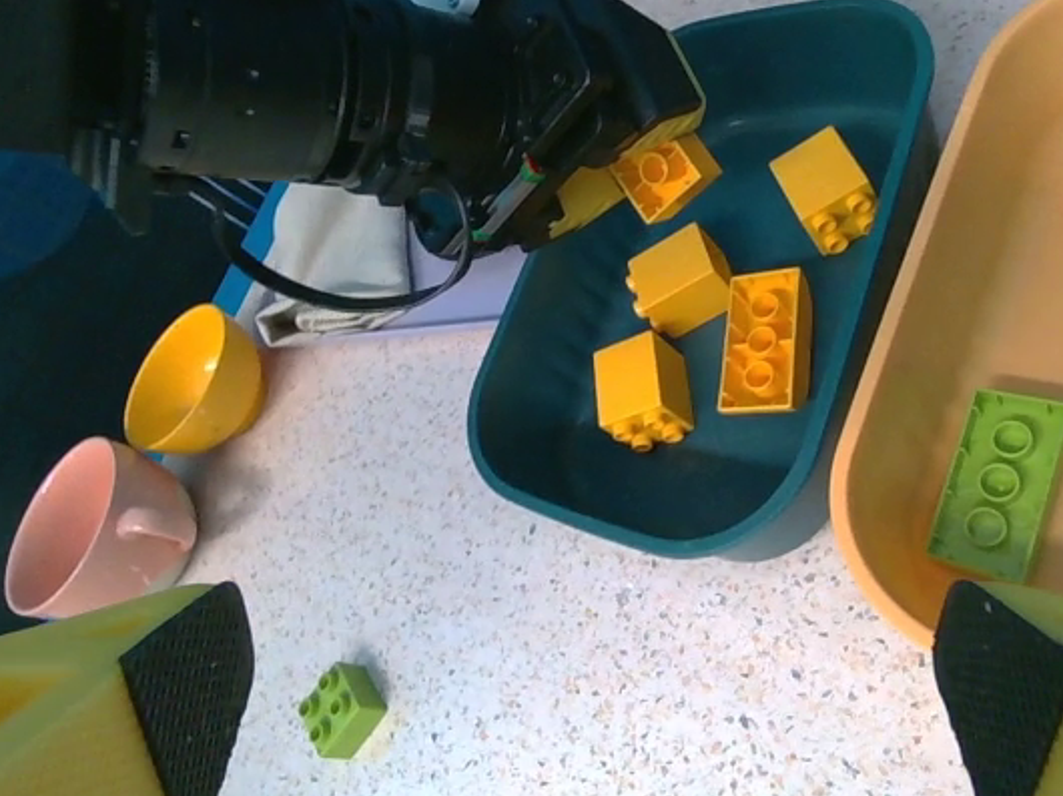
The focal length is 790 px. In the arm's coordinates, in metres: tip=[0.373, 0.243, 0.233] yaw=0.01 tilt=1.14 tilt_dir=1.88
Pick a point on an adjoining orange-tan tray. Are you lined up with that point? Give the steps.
Adjoining orange-tan tray: at (1019, 245)
Where the gripper would land if lowered vertically: (970, 762)
Offset right in the picture ≈ 0.066 m
Offset up in the picture ≈ 0.172 m
Picture right, in the arm's axes = (cos(yaw), sin(yaw)) = (cos(0.01), sin(0.01)) = (1.000, 0.010)
Picture up, in the arm's axes = (-sin(yaw), cos(yaw)) = (-0.010, 1.000)
Move = offset right × picture right + offset up × picture up = 0.066 × (1.000, 0.010) + 0.172 × (-0.010, 1.000) = (0.064, 0.173) m
Goal = tip + move = (0.373, 0.243) + (0.064, 0.173) = (0.437, 0.416) m
Length of the move = √(0.064² + 0.173²) = 0.184 m
Lined up (within 0.02 m)? 0.184 ≥ 0.02, so no
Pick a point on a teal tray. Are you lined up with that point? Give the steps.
Teal tray: at (514, 434)
Where the gripper would land if lowered vertically: (970, 762)
Offset right in the picture ≈ -0.152 m
Offset up in the picture ≈ 0.139 m
Picture right, in the arm's axes = (cos(yaw), sin(yaw)) = (cos(0.01), sin(0.01)) = (1.000, 0.010)
Picture up, in the arm's axes = (-sin(yaw), cos(yaw)) = (-0.010, 1.000)
Move = offset right × picture right + offset up × picture up = -0.152 × (1.000, 0.010) + 0.139 × (-0.010, 1.000) = (-0.153, 0.137) m
Goal = tip + move = (0.373, 0.243) + (-0.153, 0.137) = (0.220, 0.380) m
Length of the move = √((-0.153)² + 0.137²) = 0.205 m
Lined up (within 0.02 m)? 0.205 ≥ 0.02, so no
